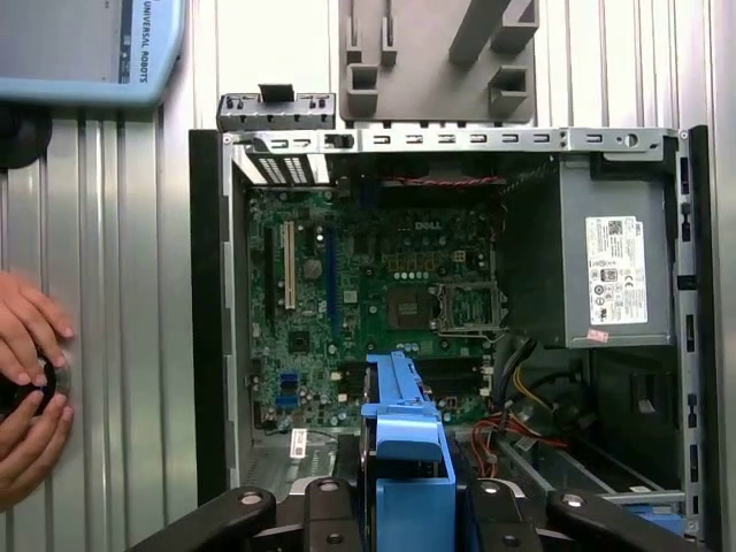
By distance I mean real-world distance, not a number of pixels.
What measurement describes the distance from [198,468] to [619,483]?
31.2cm

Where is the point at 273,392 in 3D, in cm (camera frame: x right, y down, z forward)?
(-9.4, 11.0, 45.1)

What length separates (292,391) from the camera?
0.451 metres

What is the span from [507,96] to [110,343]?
18.56 inches

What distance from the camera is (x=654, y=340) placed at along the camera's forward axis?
12.82 inches

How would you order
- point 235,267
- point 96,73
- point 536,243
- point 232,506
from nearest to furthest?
point 232,506
point 235,267
point 536,243
point 96,73

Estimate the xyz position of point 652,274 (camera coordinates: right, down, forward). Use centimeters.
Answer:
(20.6, -0.6, 32.6)

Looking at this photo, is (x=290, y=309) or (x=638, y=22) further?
(x=638, y=22)

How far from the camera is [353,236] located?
45.7cm

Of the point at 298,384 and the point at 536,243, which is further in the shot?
the point at 298,384

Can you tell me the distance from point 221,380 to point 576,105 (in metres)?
0.456

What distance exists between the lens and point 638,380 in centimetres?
32.9

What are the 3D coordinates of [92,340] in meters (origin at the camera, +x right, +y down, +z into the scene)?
(-0.284, 0.061, 0.464)

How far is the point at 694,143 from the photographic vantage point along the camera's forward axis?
0.317 meters

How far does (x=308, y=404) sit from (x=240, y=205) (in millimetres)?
203

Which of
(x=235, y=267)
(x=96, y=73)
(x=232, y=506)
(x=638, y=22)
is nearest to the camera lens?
(x=232, y=506)

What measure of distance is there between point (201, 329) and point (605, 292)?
0.282 meters

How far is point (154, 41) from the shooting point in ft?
1.429

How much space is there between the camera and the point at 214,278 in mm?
299

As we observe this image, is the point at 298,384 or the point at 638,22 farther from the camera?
the point at 638,22

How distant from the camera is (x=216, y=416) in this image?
0.298 meters

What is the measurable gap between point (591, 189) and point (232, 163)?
0.845 feet

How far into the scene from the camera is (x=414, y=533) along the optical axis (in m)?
0.117
